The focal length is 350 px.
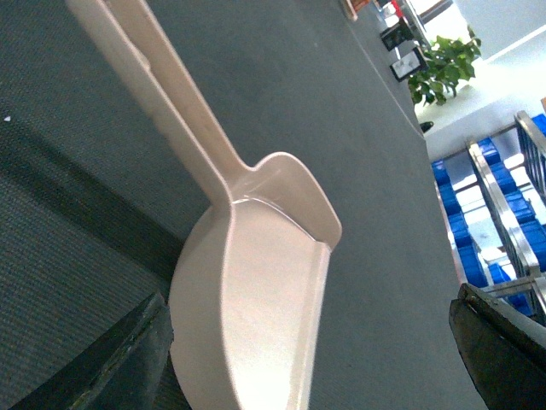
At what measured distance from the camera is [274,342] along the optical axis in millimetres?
278

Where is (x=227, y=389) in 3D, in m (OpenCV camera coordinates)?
(-0.025, 0.083, 0.158)

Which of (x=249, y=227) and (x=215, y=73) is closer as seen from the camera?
(x=249, y=227)

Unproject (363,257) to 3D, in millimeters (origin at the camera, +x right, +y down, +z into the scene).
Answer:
(120, 66, 494)

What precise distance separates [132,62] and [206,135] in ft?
0.167

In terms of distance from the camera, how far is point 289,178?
0.305 m

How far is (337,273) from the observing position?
1.344 feet

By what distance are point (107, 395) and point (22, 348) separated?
12.1cm

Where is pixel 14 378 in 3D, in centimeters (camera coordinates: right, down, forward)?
(-11.6, 7.3, 14.9)

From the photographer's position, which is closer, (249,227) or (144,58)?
(144,58)

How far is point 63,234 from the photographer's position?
18.7 cm

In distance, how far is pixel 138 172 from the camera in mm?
241

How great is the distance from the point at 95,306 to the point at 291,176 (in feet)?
0.594

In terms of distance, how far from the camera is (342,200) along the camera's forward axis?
1.681 feet

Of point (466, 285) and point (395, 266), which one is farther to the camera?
point (395, 266)

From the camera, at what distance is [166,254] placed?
0.233 metres

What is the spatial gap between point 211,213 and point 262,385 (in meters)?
0.137

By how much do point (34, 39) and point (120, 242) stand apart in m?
0.141

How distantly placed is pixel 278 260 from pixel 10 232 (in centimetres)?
20.6

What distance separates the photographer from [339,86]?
2.449 feet

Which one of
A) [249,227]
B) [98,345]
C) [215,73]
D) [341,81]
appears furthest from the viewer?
[341,81]

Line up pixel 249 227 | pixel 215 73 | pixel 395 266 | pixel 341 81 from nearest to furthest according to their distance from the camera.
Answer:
pixel 249 227, pixel 215 73, pixel 395 266, pixel 341 81

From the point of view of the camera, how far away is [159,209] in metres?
0.243
